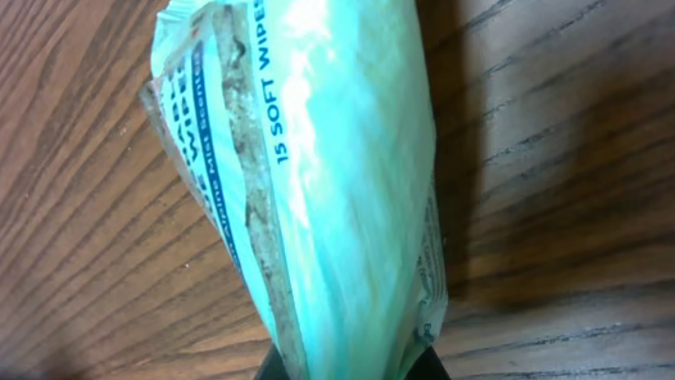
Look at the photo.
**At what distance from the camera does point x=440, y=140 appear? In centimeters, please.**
9.6 centimeters.

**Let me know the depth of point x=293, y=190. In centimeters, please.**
6.2 centimeters.

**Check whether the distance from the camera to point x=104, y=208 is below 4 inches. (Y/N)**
N.

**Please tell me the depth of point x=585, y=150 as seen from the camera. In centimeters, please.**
8.3 centimeters.

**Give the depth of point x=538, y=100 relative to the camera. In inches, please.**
3.3 inches.

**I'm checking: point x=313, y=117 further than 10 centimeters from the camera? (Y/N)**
N.

